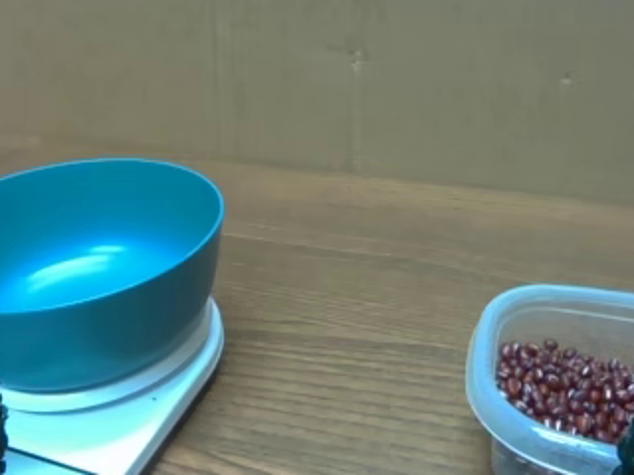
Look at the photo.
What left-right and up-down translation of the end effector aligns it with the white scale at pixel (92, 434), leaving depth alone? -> Lining the jaws up with the white scale at pixel (92, 434) requires a translation of 4.5 inches left and 6.7 inches down.
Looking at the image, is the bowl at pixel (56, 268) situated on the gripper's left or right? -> Relative to my fingers, the bowl at pixel (56, 268) is on my left.
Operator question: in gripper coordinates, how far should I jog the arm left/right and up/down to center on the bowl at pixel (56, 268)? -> The alignment correction needed for the bowl at pixel (56, 268) in the gripper frame is 6.7 inches left and 5.7 inches down.
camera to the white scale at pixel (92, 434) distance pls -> From the viewpoint of this photo, the white scale at pixel (92, 434) is 12.4 inches away.
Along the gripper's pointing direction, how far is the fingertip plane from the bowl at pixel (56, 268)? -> The bowl at pixel (56, 268) lies ahead of the gripper tips, along the gripper axis, by 10.9 inches.
